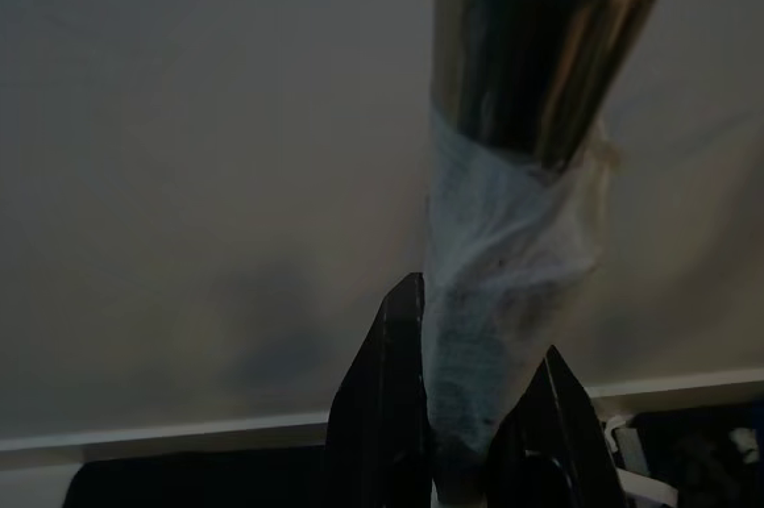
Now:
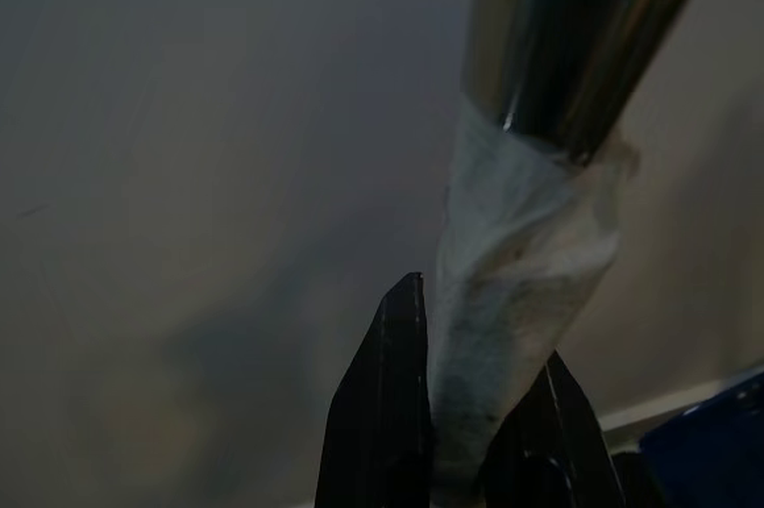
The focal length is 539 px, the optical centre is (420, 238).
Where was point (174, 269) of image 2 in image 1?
[288, 229]
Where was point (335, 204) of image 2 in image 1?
[396, 203]
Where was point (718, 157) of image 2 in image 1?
[684, 201]
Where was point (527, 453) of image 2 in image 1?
on the gripper
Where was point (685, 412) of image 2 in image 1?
[663, 396]
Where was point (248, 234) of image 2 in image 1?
[337, 214]
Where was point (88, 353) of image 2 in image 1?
[226, 274]
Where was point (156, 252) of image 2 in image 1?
[279, 217]
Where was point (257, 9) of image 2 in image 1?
[364, 88]
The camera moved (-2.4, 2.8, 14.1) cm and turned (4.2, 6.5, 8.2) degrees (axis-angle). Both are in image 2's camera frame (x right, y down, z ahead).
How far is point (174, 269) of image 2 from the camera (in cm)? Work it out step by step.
In image 1: (288, 229)
Lens distortion: small
Corrected for the turn = (288, 229) rotated by (-4.2, -6.5, -8.2) degrees = (224, 293)
Parallax in x = 224 - 174 = 50 px
Pixels from centre = 224 - 420 = -196 px
Depth = (focal length * move right - pixels from centre * move ahead) / parallax = (539 * (-2.4) - (-196) * 14.1) / 50 = (-1293.6 - (-2763.6)) / 50 = 1470 / 50 = 29.4 cm
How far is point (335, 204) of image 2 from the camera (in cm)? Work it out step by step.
In image 1: (396, 203)
Lens distortion: small
Corrected for the turn = (396, 203) rotated by (-4.2, -6.5, -8.2) degrees = (332, 251)
Parallax in y = 251 - 204 = 47 px
Pixels from centre = 251 - 238 = 13 px
Depth = (focal length * move down - pixels from centre * move ahead) / parallax = (539 * 2.8 - 13 * 14.1) / 47 = (1509.2 - 183.3) / 47 = 1325.9 / 47 = 28.2 cm
